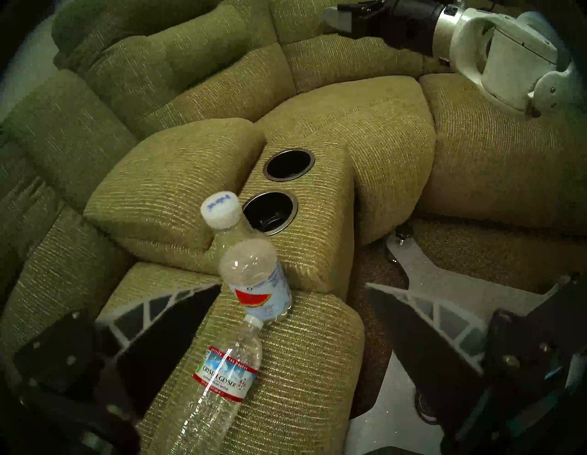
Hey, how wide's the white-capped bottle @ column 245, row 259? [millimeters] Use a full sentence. The white-capped bottle @ column 245, row 259 has a width of 63 millimeters.
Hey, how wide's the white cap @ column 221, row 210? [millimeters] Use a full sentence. The white cap @ column 221, row 210 has a width of 33 millimeters.
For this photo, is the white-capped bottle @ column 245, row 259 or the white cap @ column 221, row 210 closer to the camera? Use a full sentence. When the white-capped bottle @ column 245, row 259 and the white cap @ column 221, row 210 are compared by distance to the camera, the closer is the white cap.
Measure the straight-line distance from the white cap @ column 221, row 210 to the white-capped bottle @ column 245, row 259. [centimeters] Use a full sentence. The vector from the white cap @ column 221, row 210 to the white-capped bottle @ column 245, row 259 has a length of 5.9 centimeters.
